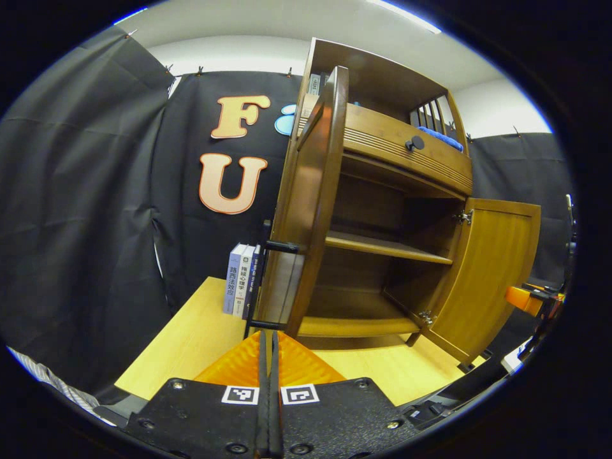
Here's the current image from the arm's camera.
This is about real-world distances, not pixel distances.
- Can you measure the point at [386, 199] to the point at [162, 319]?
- About 138.8 cm apart.
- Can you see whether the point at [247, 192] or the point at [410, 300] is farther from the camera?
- The point at [247, 192] is the more distant one.
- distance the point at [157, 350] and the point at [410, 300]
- approx 86.9 cm
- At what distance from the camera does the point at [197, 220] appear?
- Approximately 93.6 cm.
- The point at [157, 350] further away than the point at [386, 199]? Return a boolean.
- False
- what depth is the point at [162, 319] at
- Roughly 87.1 cm from the viewpoint.
